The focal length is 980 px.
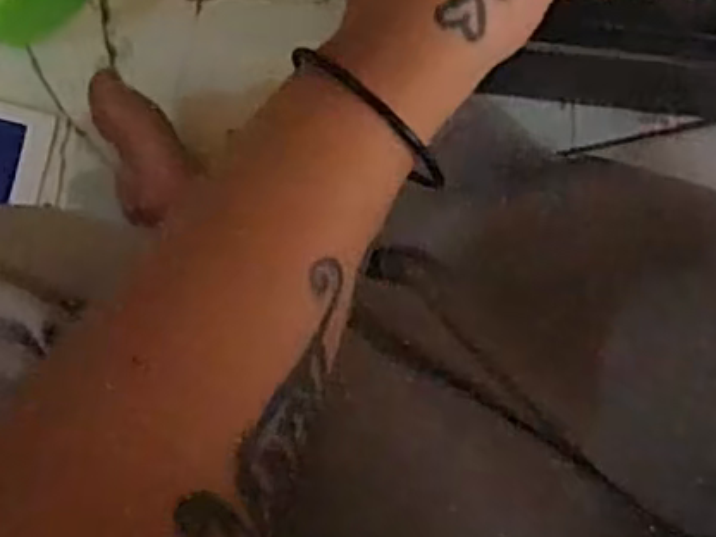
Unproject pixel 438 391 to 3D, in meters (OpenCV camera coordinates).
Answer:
(0.031, 0.047, 0.384)

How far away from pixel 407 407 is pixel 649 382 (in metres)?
0.094

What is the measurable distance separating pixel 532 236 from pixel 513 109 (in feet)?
0.283

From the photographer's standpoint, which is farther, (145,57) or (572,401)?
(145,57)

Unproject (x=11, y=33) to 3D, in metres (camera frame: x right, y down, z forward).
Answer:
(-0.169, -0.115, 0.465)

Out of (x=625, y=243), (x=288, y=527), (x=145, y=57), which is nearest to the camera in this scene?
(x=288, y=527)

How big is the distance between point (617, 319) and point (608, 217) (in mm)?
51

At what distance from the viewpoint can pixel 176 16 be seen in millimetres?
493

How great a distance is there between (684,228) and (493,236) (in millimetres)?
81

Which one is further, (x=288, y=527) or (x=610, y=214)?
(x=610, y=214)

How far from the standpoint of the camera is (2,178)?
1.616ft

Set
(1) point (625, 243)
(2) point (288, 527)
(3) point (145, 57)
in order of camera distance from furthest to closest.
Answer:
(3) point (145, 57) → (1) point (625, 243) → (2) point (288, 527)

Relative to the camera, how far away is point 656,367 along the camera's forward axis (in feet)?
1.267

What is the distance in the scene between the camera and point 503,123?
47.0 cm

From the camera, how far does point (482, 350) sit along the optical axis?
0.393 m

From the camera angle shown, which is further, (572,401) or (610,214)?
(610,214)

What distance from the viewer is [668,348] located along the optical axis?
0.389m

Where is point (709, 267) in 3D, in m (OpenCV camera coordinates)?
(0.144, -0.001, 0.405)

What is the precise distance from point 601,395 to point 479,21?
0.167 m

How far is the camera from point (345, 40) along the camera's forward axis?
29.9 centimetres

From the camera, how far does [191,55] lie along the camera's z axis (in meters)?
0.498

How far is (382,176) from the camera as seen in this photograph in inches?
11.85
